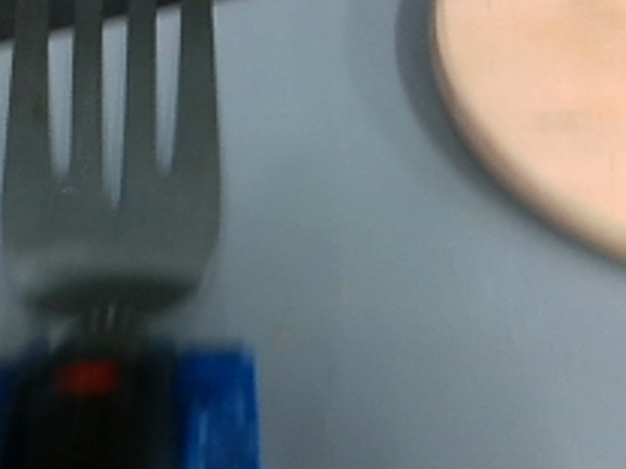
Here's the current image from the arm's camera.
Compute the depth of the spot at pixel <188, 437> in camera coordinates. 12 cm
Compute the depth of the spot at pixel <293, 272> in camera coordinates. 18 cm
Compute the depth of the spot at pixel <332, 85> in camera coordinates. 20 cm
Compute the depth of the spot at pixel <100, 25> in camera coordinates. 20 cm
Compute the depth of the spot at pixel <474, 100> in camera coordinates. 18 cm
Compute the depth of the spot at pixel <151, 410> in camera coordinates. 13 cm
